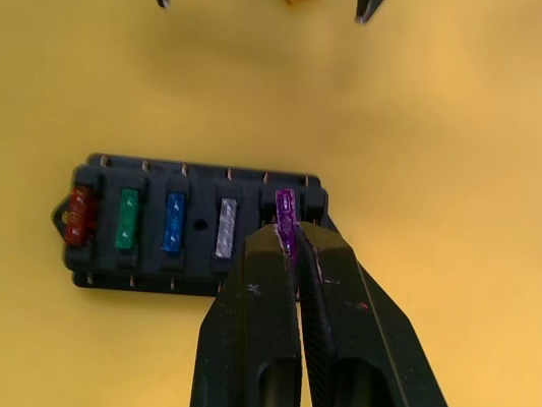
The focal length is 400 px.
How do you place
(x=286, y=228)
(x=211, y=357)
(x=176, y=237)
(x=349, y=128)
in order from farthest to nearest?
(x=349, y=128) > (x=176, y=237) > (x=286, y=228) > (x=211, y=357)

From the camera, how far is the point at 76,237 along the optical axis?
0.122 m

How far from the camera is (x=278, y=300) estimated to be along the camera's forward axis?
0.066m

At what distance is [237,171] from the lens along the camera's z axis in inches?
5.64

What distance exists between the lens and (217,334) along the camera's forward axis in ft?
0.205

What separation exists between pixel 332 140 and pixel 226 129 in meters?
0.042

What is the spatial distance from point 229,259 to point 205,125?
0.056 meters

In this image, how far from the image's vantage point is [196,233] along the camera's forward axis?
129 mm

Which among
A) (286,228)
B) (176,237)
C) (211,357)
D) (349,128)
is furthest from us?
(349,128)

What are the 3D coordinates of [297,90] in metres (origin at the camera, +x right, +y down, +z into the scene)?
(0.010, -0.046, 0.160)

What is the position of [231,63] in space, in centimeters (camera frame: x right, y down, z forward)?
(-1.6, -5.5, 15.6)

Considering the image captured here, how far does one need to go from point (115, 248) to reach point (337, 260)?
0.081 meters

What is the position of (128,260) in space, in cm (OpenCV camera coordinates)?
(-4.6, 1.9, 12.6)

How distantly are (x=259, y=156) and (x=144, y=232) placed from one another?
0.053m

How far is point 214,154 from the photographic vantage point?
0.153m

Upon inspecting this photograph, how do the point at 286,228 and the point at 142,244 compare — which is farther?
the point at 142,244

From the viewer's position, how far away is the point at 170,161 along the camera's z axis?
14.4cm

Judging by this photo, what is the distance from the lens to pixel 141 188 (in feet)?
0.423

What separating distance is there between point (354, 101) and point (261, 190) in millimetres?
60

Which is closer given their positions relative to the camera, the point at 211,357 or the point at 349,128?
the point at 211,357

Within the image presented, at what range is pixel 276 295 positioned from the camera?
0.066 m

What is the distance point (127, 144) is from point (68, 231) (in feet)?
0.136

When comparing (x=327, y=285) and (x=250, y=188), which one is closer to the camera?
(x=327, y=285)
